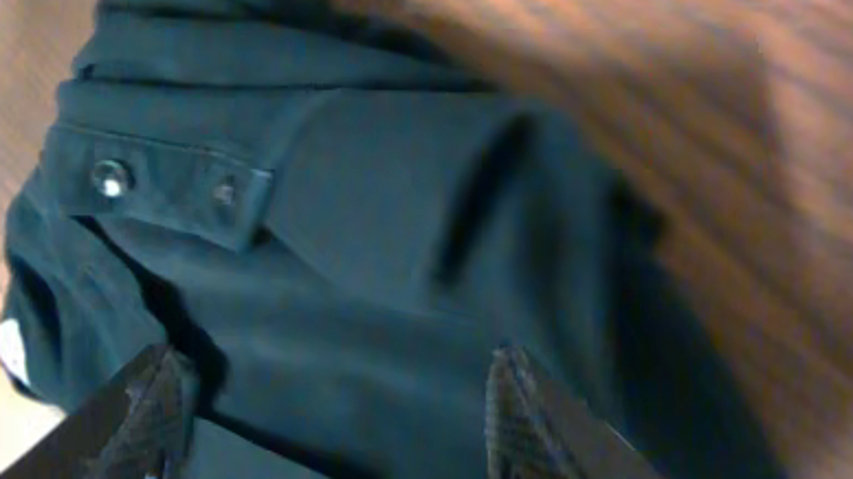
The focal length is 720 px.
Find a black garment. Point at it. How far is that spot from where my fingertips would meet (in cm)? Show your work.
Where the fingertips would meet: pixel (332, 401), depth ~ 9.5 cm
Black garment: pixel (368, 220), depth ~ 17.0 cm
Forward = object depth - fingertip depth = 17.0 - 9.5 = 7.5 cm
Right of the fingertips ~ 0.8 cm
Down from the fingertips ~ -1.6 cm
Total distance = sqrt(forward**2 + right**2 + down**2) = sqrt(7.5**2 + 0.8**2 + (-1.6)**2) = 7.7 cm
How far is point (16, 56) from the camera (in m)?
0.32
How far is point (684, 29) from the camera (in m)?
0.21
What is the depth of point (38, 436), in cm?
28.0
